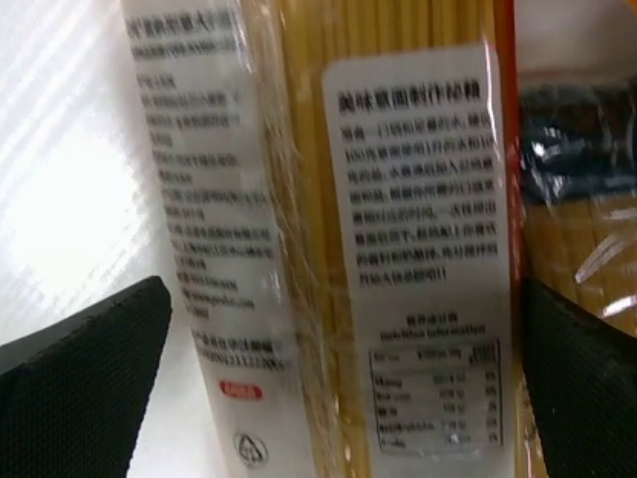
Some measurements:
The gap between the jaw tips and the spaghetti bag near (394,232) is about 3.1 cm.
